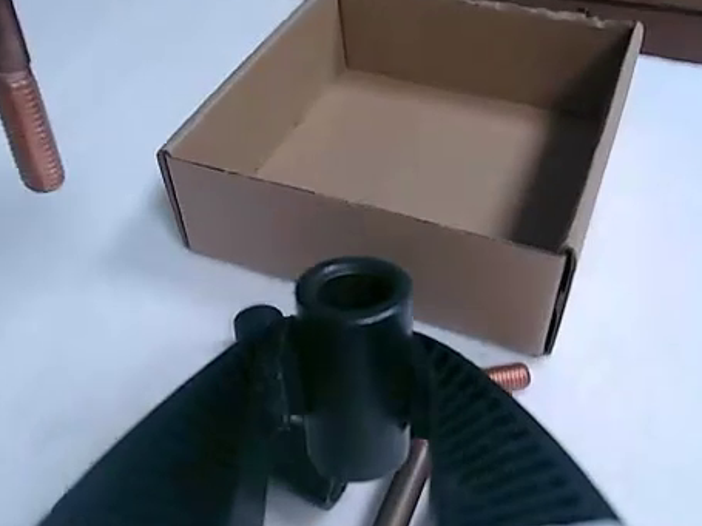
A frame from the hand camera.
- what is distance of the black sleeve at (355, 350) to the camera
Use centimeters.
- Close to 12.0 centimeters.
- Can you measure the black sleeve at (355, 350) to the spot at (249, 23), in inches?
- Approximately 14.3 inches.
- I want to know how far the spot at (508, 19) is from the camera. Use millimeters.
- Around 343 millimeters.
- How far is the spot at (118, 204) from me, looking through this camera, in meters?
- Looks like 0.311 meters.
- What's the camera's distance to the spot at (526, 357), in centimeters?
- Its depth is about 25.3 centimeters.
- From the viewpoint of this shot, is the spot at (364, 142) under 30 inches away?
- yes
